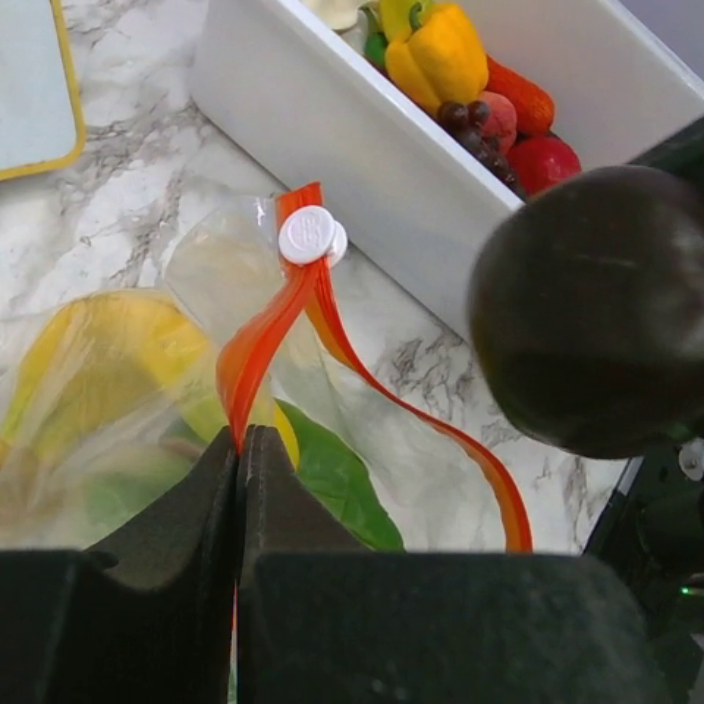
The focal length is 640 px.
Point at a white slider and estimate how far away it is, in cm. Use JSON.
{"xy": [308, 236], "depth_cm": 15.9}
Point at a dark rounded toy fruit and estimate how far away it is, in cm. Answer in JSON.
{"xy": [627, 326], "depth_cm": 11.1}
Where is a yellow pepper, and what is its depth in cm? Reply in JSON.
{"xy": [440, 52], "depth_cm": 51.4}
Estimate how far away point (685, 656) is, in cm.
49.0
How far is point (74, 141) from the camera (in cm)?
40.4
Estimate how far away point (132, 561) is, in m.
0.073
